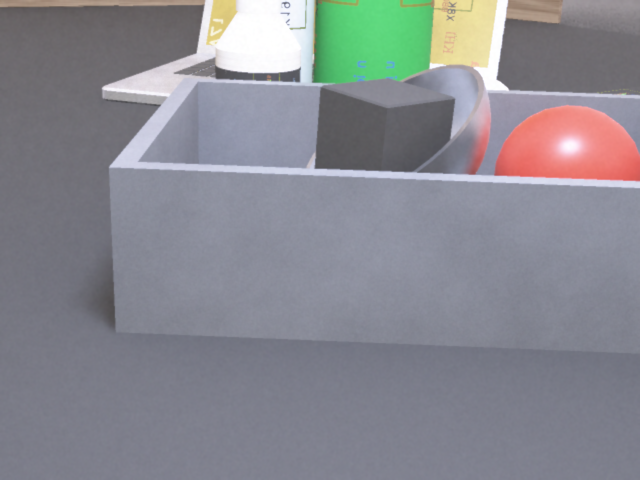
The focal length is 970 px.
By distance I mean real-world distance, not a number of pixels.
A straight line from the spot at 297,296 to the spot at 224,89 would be 8.0 in long.
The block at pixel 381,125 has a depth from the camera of 17.1 in.
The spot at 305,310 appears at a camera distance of 16.6 in.
